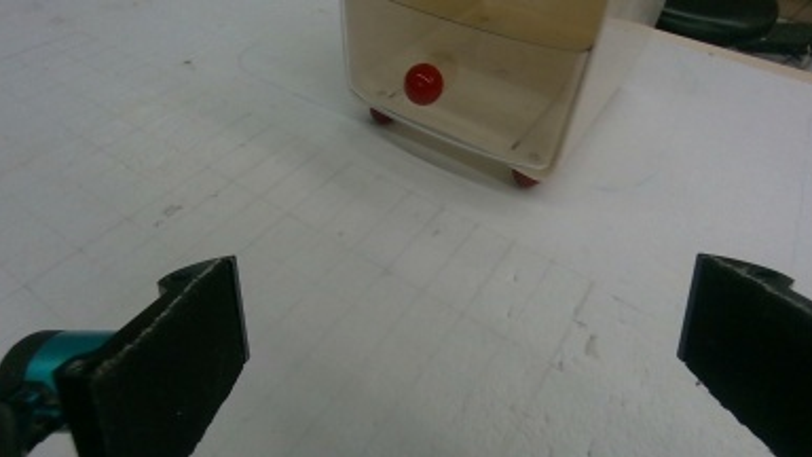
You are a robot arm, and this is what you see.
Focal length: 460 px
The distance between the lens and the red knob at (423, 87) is 196 mm.
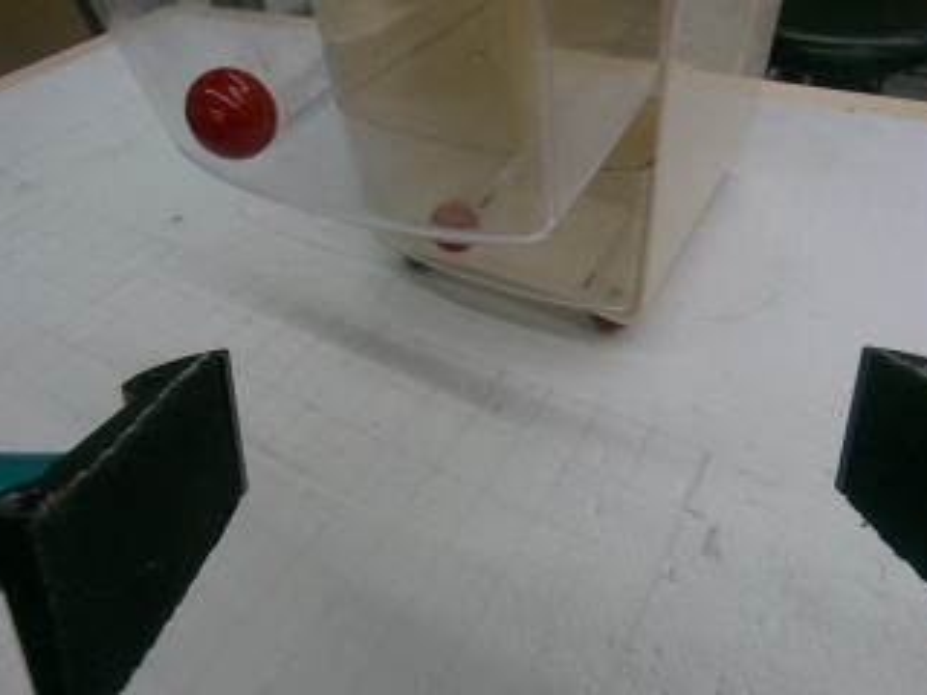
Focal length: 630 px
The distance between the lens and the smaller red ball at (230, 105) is 120 mm.
